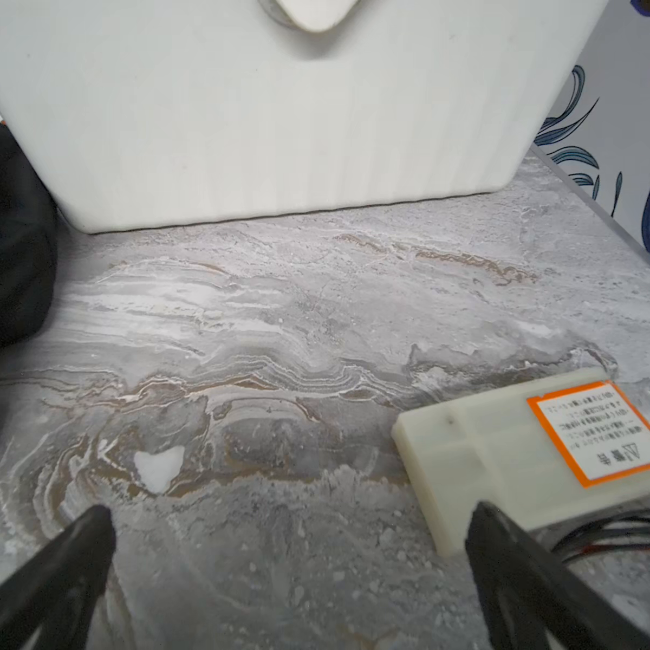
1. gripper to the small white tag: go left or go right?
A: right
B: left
A
